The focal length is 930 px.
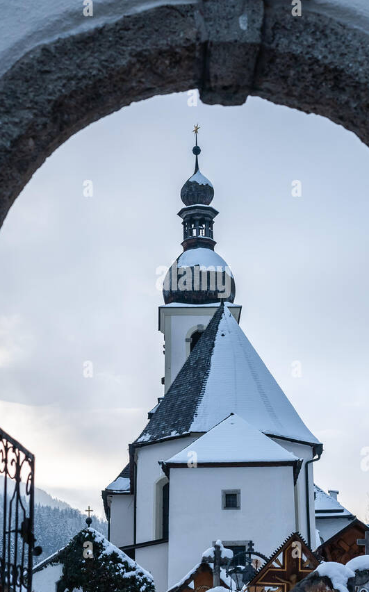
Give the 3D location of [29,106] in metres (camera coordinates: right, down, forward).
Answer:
(-0.93, -1.14, 5.63)

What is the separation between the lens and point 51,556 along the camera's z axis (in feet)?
102

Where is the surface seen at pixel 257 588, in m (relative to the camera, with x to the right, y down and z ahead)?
(1.28, 5.11, 16.20)

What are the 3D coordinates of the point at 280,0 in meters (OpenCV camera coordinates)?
(0.62, -1.90, 6.00)

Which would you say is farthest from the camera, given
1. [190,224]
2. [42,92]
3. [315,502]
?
[190,224]

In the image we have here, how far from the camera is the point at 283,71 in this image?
6.06 metres

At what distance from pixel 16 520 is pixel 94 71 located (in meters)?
2.97

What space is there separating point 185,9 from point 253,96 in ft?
2.62

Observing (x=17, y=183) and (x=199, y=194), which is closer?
(x=17, y=183)

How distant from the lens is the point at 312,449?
29431 millimetres

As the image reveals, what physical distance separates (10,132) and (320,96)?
2.02 meters

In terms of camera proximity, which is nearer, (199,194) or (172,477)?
(172,477)

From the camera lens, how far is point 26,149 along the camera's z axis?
18.5 ft

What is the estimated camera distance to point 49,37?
5.75m

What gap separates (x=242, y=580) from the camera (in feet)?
57.9

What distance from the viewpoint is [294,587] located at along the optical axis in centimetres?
1143

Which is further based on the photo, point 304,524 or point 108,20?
point 304,524

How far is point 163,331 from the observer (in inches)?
1490

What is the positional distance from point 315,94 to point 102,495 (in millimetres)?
30473

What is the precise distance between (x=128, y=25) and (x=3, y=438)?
2741 millimetres

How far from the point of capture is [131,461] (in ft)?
108

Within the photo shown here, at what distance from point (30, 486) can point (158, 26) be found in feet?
10.4

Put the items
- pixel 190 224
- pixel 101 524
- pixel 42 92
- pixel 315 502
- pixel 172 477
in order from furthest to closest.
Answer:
pixel 101 524, pixel 190 224, pixel 315 502, pixel 172 477, pixel 42 92
